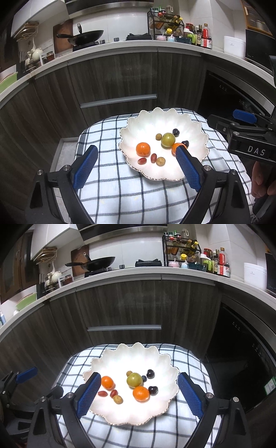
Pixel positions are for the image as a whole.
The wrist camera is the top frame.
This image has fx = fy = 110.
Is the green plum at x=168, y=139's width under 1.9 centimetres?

no

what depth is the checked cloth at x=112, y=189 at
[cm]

23.7 centimetres

